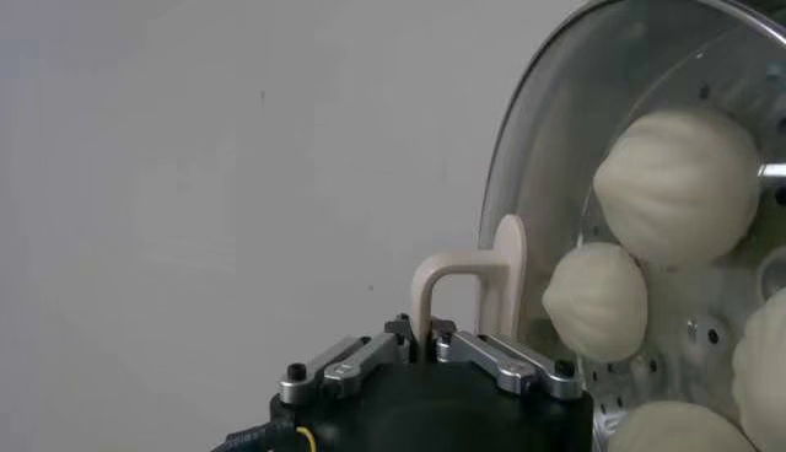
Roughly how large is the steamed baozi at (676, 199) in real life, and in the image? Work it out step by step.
Actual size ≈ 7.5 cm
Edges: (676, 109), (676, 264)
Size in pixels = 264 − 109 = 155 px
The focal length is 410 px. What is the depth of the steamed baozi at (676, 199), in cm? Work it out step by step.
Depth = focal length × actual size / size in pixels = 410 × 7.5 / 155 = 19.8 cm
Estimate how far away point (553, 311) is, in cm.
27.3
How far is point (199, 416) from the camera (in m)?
0.527
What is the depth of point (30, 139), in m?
0.501
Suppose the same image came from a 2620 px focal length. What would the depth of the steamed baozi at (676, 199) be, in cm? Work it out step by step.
Depth = focal length × actual size / size in pixels = 2620 × 7.5 / 155 = 126.8 cm
